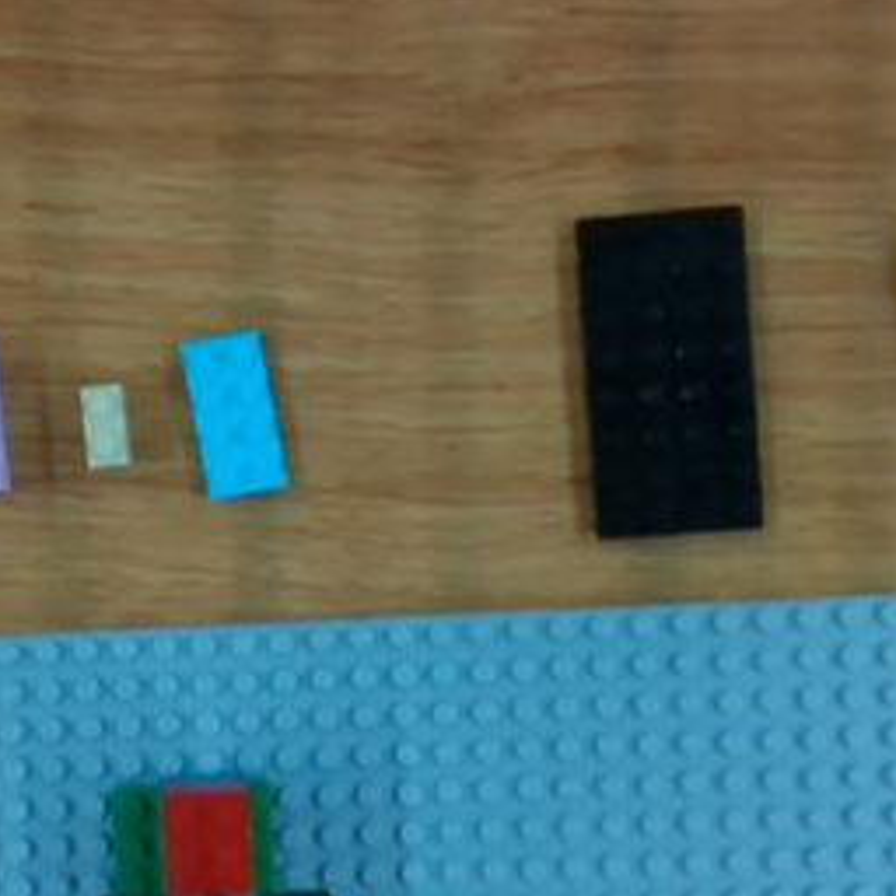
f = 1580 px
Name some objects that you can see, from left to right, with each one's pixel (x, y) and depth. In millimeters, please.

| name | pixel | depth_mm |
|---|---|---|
| white lego brick | [106, 418] | 310 |
| blue lego brick | [232, 407] | 316 |

